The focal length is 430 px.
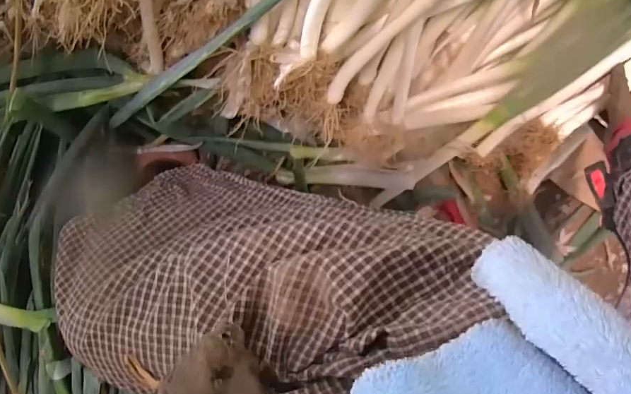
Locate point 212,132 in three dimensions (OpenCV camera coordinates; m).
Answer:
(-0.167, -0.105, 0.681)

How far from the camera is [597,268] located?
0.743 m

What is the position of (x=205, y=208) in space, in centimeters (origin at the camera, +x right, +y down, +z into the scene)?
(-13.1, 1.1, 50.6)

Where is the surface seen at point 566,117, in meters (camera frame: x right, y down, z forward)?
(0.327, -0.117, 0.504)

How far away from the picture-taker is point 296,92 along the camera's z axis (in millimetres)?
450

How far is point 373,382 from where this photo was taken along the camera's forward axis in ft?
0.519

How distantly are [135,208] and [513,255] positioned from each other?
0.449 m

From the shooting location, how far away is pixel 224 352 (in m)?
0.254

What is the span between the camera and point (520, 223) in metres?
0.708

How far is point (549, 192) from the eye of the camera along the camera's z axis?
0.683 metres

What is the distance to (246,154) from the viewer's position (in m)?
0.729

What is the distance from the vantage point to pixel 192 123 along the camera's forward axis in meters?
0.682

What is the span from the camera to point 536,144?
0.521m

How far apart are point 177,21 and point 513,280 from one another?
434 millimetres
